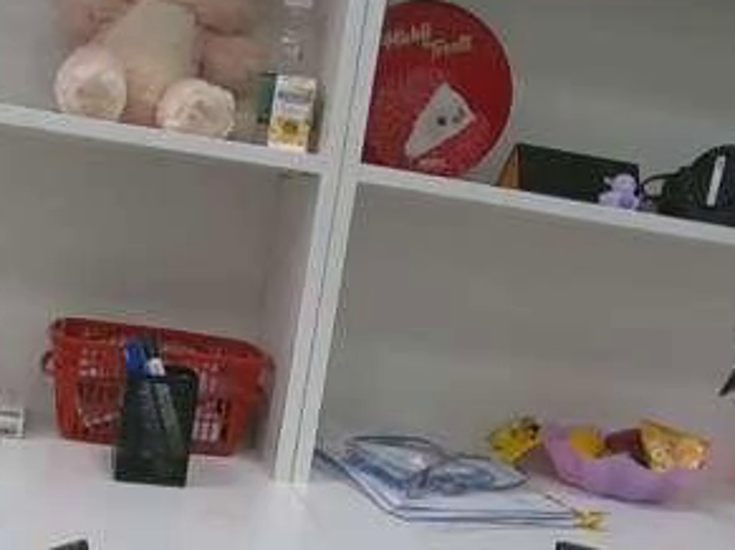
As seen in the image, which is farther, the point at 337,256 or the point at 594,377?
the point at 594,377

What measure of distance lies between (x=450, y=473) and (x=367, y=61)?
44.6cm

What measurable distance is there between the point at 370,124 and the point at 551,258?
332 mm

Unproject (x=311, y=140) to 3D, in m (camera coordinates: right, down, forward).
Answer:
(-0.061, -0.143, 1.070)

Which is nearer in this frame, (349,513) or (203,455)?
(349,513)

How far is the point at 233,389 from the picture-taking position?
1088 mm

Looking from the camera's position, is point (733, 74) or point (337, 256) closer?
point (337, 256)

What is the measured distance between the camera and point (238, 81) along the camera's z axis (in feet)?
3.693

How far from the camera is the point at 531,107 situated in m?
1.337

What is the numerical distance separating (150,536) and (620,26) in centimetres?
93.2

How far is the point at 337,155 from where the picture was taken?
1031 mm

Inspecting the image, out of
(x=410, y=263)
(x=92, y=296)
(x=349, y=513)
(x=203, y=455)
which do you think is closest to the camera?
(x=349, y=513)

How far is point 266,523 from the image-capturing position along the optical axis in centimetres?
88.8

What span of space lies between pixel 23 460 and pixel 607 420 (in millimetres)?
818

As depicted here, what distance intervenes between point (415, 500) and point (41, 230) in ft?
1.830

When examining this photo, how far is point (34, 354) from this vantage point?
1192mm

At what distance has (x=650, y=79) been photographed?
137.9 cm

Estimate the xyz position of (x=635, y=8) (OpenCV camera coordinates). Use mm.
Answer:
(350, -349, 1362)

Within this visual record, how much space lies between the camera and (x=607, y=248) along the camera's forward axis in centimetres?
138.1

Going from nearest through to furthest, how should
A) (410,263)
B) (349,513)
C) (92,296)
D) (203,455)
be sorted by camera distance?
(349,513), (203,455), (92,296), (410,263)

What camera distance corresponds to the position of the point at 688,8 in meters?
1.381

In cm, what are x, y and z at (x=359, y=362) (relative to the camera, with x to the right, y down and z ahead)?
(-1.2, 11.7, 130.9)

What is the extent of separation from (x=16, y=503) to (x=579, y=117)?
2.916 feet
